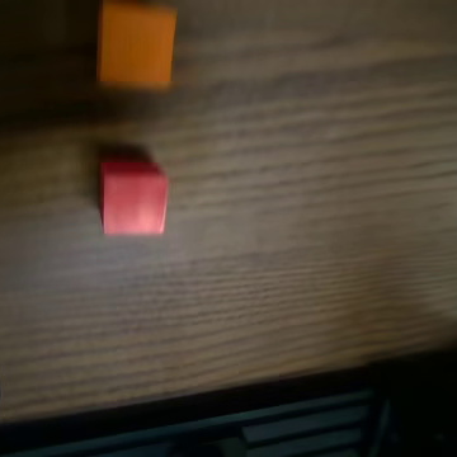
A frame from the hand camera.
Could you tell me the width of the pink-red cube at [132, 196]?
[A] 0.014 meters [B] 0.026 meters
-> B
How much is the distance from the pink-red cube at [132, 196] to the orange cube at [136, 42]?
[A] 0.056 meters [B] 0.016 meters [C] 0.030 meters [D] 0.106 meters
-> A
